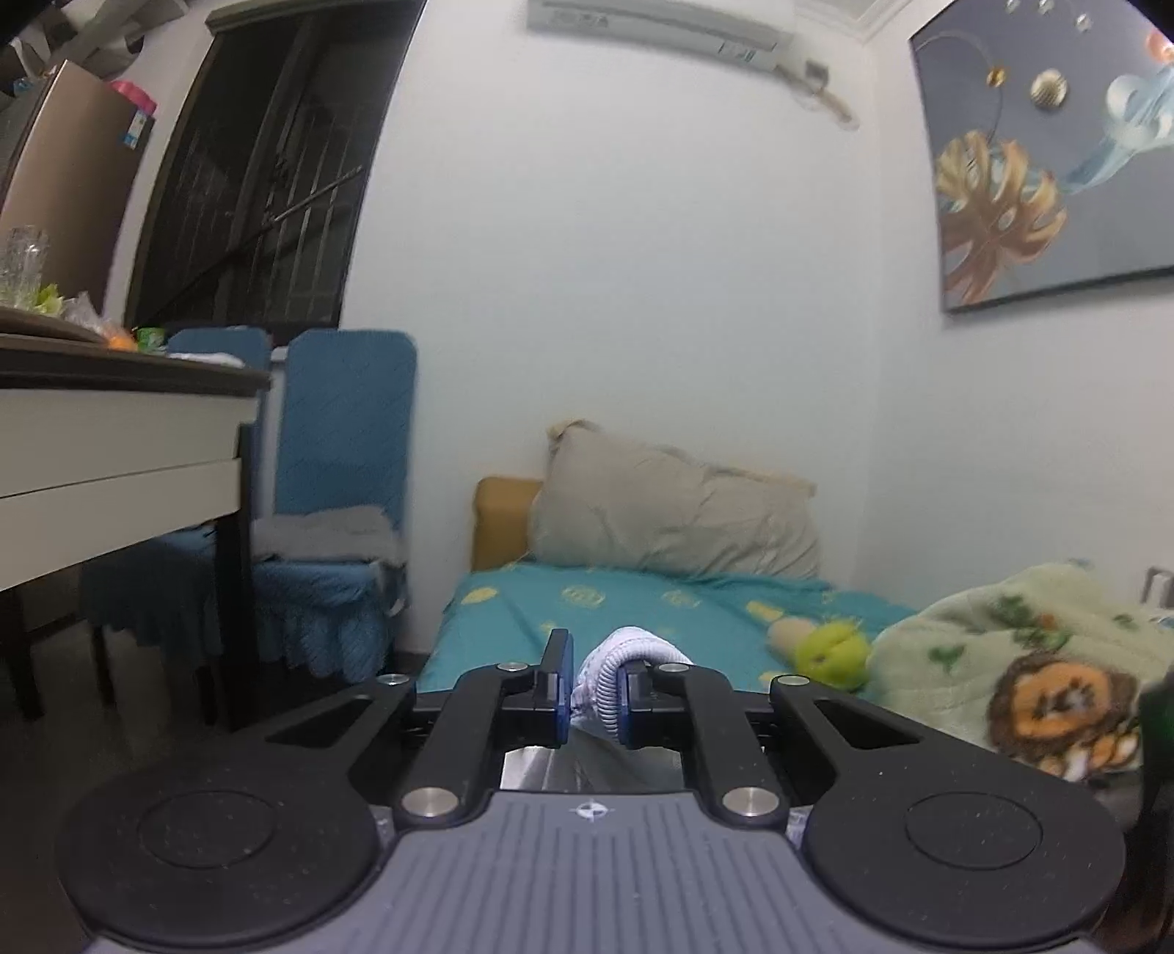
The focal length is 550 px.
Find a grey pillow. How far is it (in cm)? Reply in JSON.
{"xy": [617, 501], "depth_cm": 119.8}
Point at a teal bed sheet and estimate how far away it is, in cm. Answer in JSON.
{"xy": [503, 614], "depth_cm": 89.1}
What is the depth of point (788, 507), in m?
1.263
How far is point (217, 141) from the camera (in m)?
1.181
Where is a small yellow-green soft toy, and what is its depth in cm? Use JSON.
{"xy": [829, 654], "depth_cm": 71.9}
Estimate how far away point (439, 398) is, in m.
1.323
